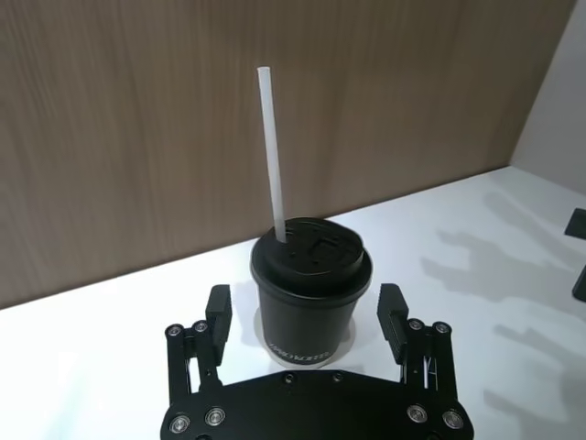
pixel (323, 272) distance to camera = 0.23 metres.
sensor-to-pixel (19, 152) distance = 0.28 metres.
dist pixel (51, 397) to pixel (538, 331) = 0.45 metres.
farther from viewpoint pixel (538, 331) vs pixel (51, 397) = Pixel (538, 331).
